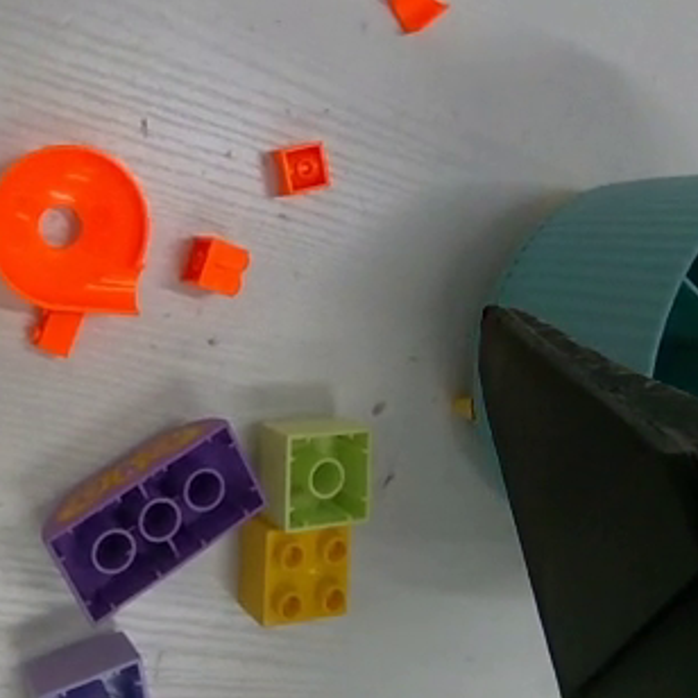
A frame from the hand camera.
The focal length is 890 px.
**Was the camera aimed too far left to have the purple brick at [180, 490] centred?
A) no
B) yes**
A) no

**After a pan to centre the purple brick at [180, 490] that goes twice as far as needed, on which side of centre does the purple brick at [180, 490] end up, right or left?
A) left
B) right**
B) right

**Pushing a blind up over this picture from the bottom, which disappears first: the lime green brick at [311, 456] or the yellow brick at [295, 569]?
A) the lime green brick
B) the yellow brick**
B) the yellow brick

